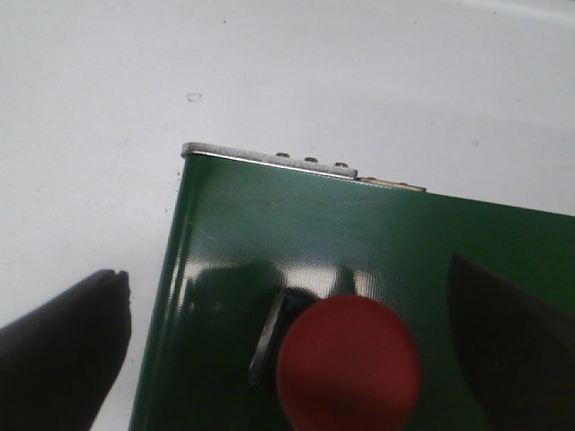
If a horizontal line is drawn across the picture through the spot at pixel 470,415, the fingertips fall above it.
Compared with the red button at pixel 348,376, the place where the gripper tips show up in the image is higher.
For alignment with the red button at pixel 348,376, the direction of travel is right.
